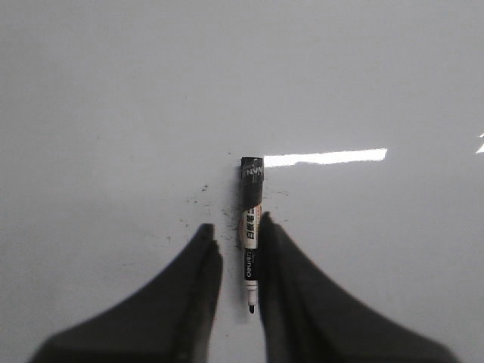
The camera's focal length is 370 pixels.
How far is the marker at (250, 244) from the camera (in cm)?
35.8
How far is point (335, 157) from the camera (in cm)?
36.4
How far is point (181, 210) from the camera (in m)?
0.357
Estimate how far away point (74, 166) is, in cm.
35.6
